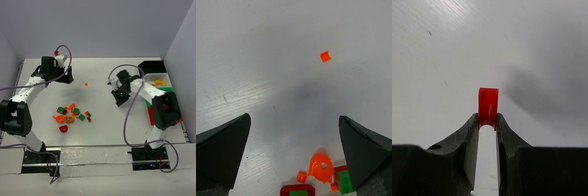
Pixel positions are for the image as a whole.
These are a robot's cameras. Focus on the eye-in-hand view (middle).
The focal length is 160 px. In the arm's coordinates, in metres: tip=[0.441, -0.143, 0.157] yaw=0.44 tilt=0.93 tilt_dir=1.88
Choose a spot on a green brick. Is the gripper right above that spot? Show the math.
Green brick: pixel (344, 181)
Where the gripper would land: (284, 111)
Error right in the image ≈ 0.102 m
Error up in the image ≈ -0.119 m
Image right, in the arm's axes = (cos(yaw), sin(yaw)) = (cos(0.44), sin(0.44)) = (0.905, 0.426)
Image up, in the arm's axes = (-sin(yaw), cos(yaw)) = (-0.426, 0.905)
Move = error right × image right + error up × image up = 0.102 × (0.905, 0.426) + (-0.119) × (-0.426, 0.905) = (0.143, -0.064) m
Target = tip + move = (0.441, -0.143) + (0.143, -0.064) = (0.584, -0.207) m
Distance to move = √(0.143² + (-0.064)²) = 0.157 m
Lined up (within 0.02 m)? 0.157 ≥ 0.02, so no
